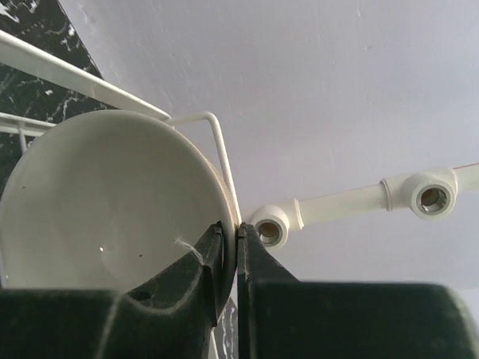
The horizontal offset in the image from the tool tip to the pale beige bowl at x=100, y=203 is 61 millimetres to the left.
